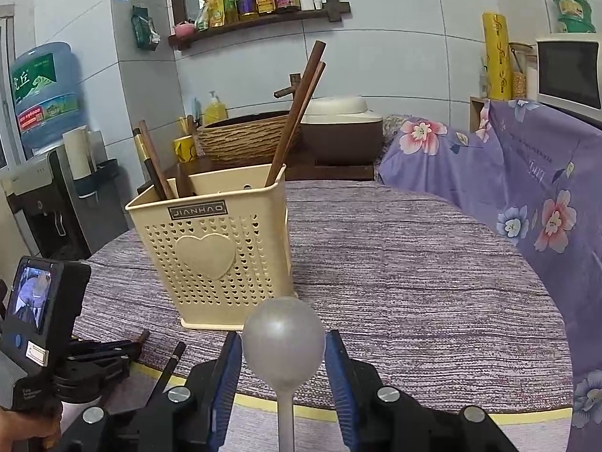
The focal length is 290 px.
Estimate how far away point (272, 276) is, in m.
0.27
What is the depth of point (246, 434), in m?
0.21
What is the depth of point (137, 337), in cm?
32.1
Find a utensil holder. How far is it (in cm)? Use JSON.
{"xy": [211, 247], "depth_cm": 25.3}
